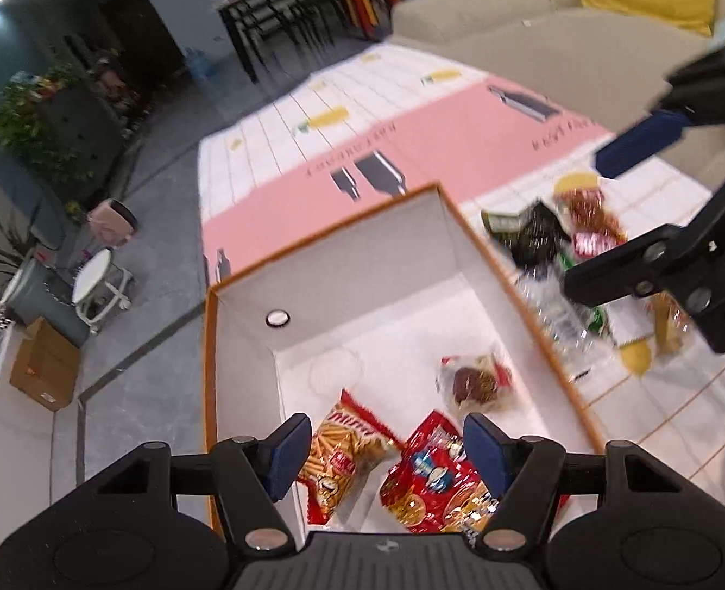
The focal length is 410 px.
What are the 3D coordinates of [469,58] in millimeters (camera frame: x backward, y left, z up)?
(-743, -218, 511)

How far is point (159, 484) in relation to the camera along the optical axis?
70mm

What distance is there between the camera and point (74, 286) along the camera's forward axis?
1.443m

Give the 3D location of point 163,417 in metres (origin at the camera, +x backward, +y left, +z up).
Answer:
(-0.981, 0.549, -0.323)

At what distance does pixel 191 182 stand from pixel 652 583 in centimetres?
216.1

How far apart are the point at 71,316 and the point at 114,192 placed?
1601 millimetres

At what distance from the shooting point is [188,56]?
375.5 centimetres

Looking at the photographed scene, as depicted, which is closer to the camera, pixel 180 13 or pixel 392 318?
pixel 392 318

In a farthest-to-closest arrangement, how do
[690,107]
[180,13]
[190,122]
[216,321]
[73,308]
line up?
[180,13]
[190,122]
[73,308]
[216,321]
[690,107]

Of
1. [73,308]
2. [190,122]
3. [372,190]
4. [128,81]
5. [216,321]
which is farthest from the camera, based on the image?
[128,81]

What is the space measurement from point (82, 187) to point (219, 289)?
9.500ft

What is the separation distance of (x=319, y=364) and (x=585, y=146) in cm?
42.2

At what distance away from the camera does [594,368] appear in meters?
0.283

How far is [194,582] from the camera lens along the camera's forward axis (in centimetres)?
4.4

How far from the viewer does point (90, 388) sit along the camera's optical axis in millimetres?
1206

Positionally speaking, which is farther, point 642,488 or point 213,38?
point 213,38

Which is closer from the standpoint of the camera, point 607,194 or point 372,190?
point 607,194

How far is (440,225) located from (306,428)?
0.247 m

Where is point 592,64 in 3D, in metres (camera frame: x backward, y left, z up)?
(-0.583, -0.418, 0.444)

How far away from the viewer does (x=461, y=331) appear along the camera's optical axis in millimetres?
351

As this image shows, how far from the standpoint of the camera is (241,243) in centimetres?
57.5

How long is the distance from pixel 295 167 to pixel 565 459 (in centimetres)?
65.0

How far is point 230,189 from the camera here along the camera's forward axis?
0.708 metres
